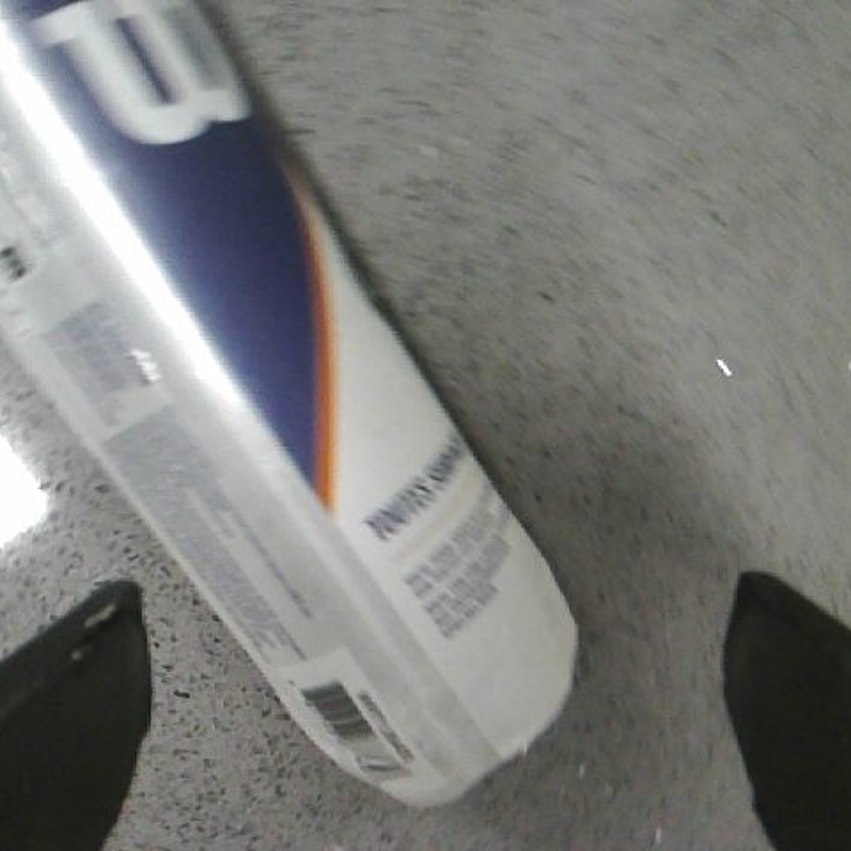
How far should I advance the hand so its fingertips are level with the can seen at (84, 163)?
Approx. 7.5 cm.
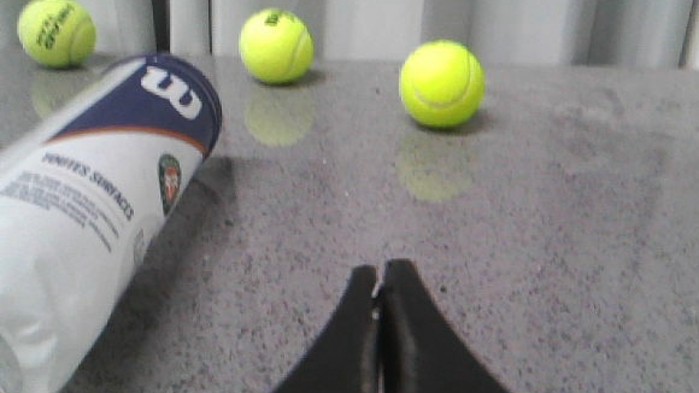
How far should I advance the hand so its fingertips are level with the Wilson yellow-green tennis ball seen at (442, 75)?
Approx. 33.2 cm.
